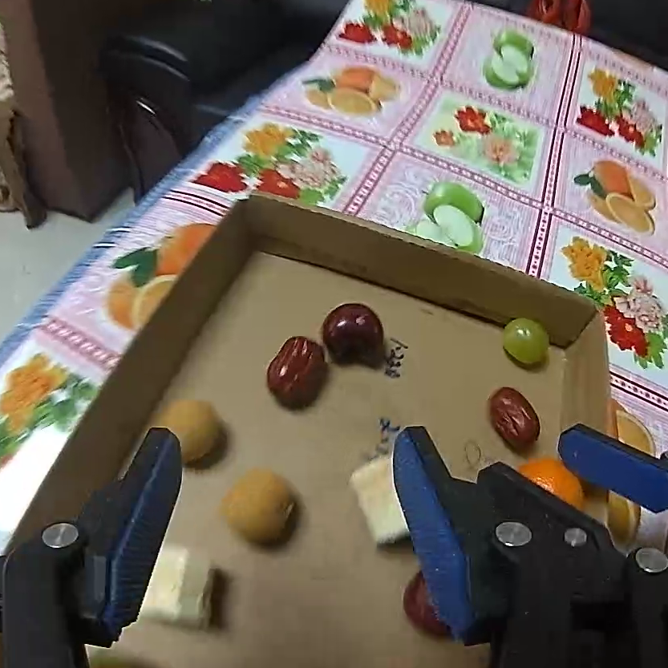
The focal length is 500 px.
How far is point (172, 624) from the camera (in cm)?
16.2
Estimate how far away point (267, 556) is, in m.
0.18
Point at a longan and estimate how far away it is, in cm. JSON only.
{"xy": [258, 506], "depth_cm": 17.3}
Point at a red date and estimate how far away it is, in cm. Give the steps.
Pixel: (297, 369)
Opposite edges: (277, 403), (320, 344)
Size in the image = sqrt((320 - 277)^2 + (403 - 344)^2) = 73 px
Real size: about 3.3 cm
Distance = focal length * real size / size in the image = 500 * 3.3 / 73 = 22.6 cm
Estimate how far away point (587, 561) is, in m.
0.07
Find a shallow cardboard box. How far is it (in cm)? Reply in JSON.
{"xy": [414, 258], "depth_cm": 24.7}
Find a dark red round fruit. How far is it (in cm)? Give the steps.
Pixel: (351, 332)
Opposite edges: (321, 336), (384, 336)
Size in the image = 384 - 321 = 63 px
Real size: about 3.0 cm
Distance = focal length * real size / size in the image = 500 * 3.0 / 63 = 23.8 cm
